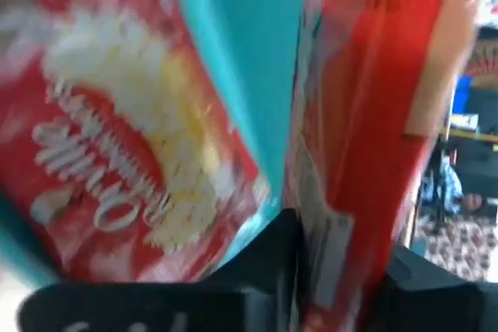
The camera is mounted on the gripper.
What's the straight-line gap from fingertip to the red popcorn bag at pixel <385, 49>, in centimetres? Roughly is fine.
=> 7 centimetres.
